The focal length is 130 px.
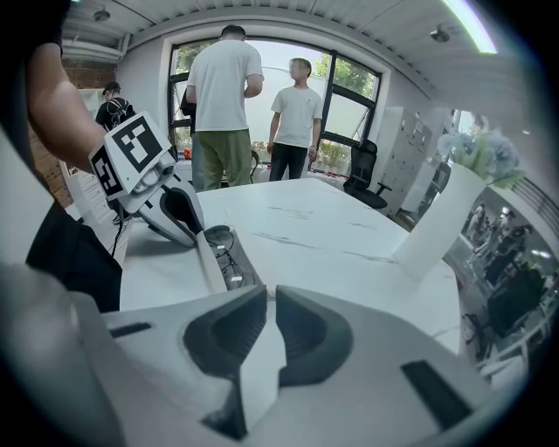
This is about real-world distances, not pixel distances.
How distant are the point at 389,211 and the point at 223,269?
10.060 ft

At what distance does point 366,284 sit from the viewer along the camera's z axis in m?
0.181

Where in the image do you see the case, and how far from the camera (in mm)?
[224,260], 181 mm

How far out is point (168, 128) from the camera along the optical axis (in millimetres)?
1600

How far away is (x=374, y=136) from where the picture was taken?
5.600 feet

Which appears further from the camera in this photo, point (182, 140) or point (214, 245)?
point (182, 140)

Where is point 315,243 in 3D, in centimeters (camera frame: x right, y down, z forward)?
(8.3, 4.3, 25.1)

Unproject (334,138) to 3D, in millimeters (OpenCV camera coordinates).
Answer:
(1104, -1500, 2005)

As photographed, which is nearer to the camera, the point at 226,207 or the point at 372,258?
the point at 372,258

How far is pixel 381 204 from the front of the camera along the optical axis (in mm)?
1418

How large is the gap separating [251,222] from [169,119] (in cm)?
274.4

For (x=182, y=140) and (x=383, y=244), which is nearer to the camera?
(x=383, y=244)

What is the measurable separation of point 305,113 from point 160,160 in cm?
147.1

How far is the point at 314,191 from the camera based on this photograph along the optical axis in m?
0.476

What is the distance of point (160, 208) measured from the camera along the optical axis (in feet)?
0.494

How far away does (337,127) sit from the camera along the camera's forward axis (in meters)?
1.907

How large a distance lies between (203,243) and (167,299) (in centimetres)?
9.6

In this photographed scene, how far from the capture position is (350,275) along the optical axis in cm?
19.4
